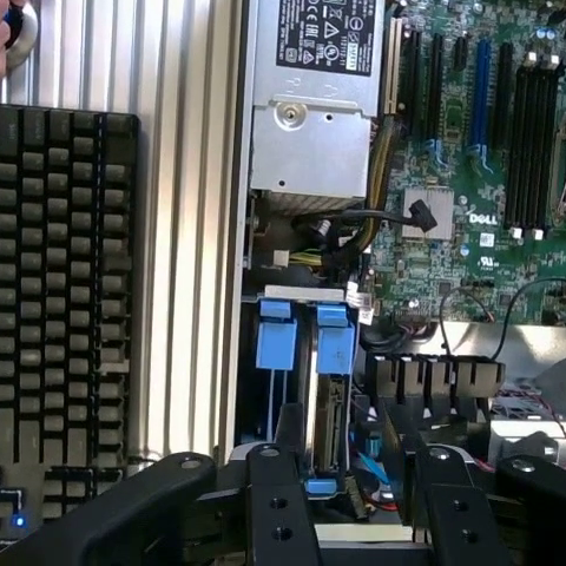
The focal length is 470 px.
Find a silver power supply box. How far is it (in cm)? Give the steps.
Location: (317, 67)
Opposite edges: (254, 103), (376, 108)
Size in the image = sqrt((376 - 254)^2 + (108 - 103)^2) = 122 px
Actual size: about 6.5 cm
Depth = focal length * actual size / size in the image = 470 * 6.5 / 122 = 25.0 cm
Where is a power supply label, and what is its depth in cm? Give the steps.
Location: (323, 34)
Opposite edges: (277, 34), (372, 38)
Size in the image = sqrt((372 - 277)^2 + (38 - 34)^2) = 95 px
Actual size: about 5.1 cm
Depth = focal length * actual size / size in the image = 470 * 5.1 / 95 = 25.2 cm
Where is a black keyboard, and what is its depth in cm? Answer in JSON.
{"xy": [53, 171], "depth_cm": 36.1}
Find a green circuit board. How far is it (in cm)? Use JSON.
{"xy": [418, 270], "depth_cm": 41.4}
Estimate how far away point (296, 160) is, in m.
0.246
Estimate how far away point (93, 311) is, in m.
0.374
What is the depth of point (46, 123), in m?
0.357
